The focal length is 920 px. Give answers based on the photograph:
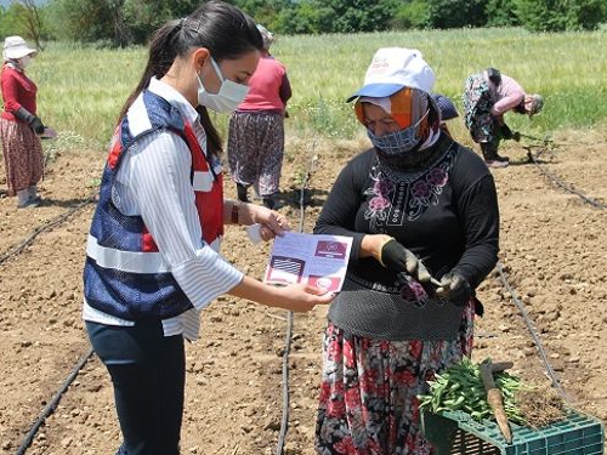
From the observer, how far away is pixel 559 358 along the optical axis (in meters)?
4.60

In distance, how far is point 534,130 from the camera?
11.7 metres

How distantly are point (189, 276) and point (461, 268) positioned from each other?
0.81 metres

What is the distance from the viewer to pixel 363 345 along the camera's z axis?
2.65 meters

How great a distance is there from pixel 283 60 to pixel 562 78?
10455mm

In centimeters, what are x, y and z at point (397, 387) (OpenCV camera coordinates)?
(27, 46, 265)

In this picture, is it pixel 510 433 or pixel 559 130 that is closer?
pixel 510 433

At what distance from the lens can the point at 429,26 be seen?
60.3 m

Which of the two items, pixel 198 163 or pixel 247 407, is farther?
pixel 247 407

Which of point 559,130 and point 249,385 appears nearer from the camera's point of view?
point 249,385

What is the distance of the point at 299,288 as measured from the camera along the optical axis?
2191mm

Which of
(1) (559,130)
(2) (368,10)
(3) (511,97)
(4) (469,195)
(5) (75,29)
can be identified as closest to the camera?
(4) (469,195)

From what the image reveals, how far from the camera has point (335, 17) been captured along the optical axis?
64.7 metres

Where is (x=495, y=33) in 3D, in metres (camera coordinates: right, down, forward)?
(8.80, -8.88, 42.25)

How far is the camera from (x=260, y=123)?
7352 millimetres

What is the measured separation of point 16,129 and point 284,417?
15.9 ft

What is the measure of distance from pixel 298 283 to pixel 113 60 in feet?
92.3

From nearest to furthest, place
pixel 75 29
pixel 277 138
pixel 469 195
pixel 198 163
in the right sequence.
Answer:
pixel 198 163, pixel 469 195, pixel 277 138, pixel 75 29

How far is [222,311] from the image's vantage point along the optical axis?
5.43 metres

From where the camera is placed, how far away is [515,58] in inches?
866

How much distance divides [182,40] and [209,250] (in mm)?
482

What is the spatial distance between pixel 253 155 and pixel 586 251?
2.75 m

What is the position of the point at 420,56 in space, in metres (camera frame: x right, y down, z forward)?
(0.32, -0.46, 2.49)
